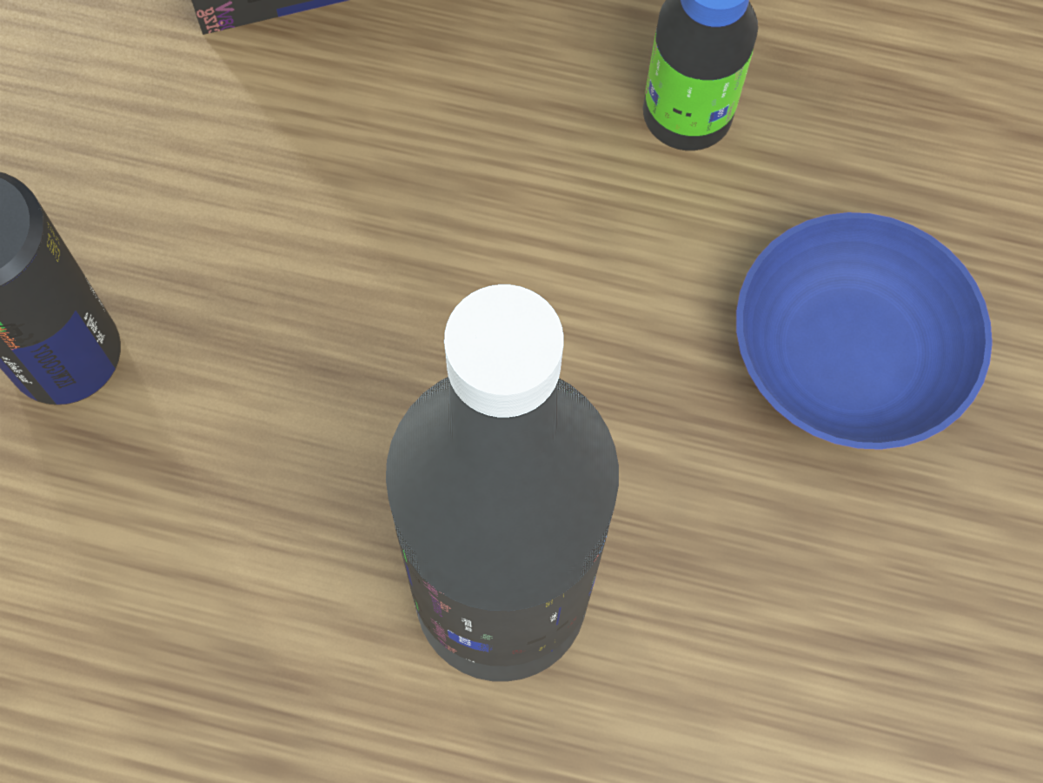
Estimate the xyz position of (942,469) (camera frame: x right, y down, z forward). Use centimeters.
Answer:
(19.3, 3.6, 68.1)

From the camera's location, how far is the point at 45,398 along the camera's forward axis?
2.211ft

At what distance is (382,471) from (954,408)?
25.8 centimetres

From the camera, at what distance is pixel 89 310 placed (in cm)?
63.8

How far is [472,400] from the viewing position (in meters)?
0.381

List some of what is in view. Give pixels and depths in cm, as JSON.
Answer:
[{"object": "bottle", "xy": [501, 491], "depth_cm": 43.6}]

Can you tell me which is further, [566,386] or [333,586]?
[333,586]

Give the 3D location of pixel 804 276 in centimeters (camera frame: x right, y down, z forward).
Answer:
(13.4, -5.5, 70.3)

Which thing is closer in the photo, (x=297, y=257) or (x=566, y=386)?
(x=566, y=386)

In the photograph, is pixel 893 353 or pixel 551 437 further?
pixel 893 353

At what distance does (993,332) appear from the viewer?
0.705m

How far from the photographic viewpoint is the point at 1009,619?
0.658 m

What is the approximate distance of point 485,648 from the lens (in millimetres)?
573

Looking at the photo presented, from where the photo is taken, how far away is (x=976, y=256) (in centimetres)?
71.9

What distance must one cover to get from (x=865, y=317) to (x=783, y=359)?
0.046 meters

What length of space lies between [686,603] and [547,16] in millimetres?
310

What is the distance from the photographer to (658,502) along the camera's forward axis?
67.4 centimetres
